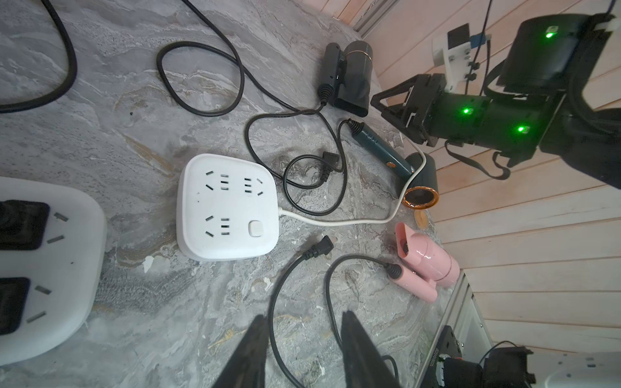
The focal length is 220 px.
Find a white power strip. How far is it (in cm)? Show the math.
Position in the image: (229, 204)
Opposite edges: (227, 156), (227, 260)
Apparent span = 260 - 156 = 104 px
Actual span ≈ 9.6 cm
Distance from the camera = focal length · actual span / apparent span = 220 · 9.6 / 104 = 20.3 cm
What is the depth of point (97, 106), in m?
0.192
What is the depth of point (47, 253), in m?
0.132
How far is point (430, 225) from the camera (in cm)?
56.2
